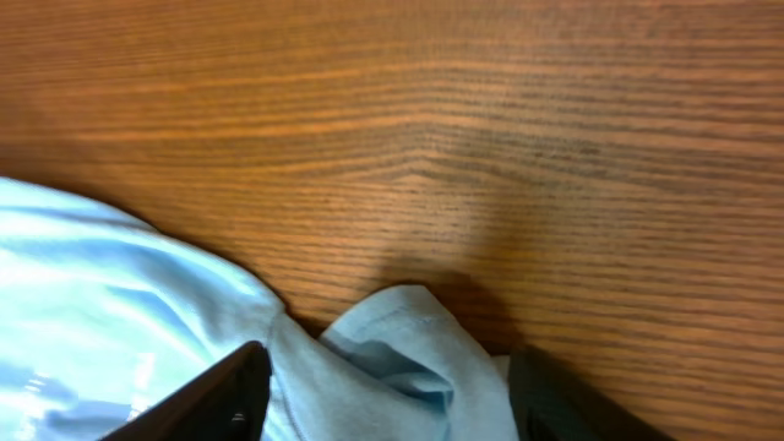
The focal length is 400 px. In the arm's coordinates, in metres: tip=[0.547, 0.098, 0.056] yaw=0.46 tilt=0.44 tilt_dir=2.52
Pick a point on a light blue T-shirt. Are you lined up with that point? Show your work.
Light blue T-shirt: pixel (129, 308)
Spot straight below the gripper: (420, 306)
Offset right in the picture: about -0.135 m
Offset up in the picture: about -0.010 m
Picture right, in the arm's axes = (cos(yaw), sin(yaw)) = (cos(0.46), sin(0.46)) = (0.896, 0.444)
Picture up, in the arm's axes = (-sin(yaw), cos(yaw)) = (-0.444, 0.896)
Move = offset right * picture right + offset up * picture up = -0.135 * (0.896, 0.444) + (-0.010) * (-0.444, 0.896) = (-0.117, -0.069) m
Goal = tip + move = (0.547, 0.098) + (-0.117, -0.069) = (0.430, 0.029) m
Distance to move = sqrt((-0.117)^2 + (-0.069)^2) = 0.136 m
Lined up (within 0.02 m)? 0.136 >= 0.02, so no
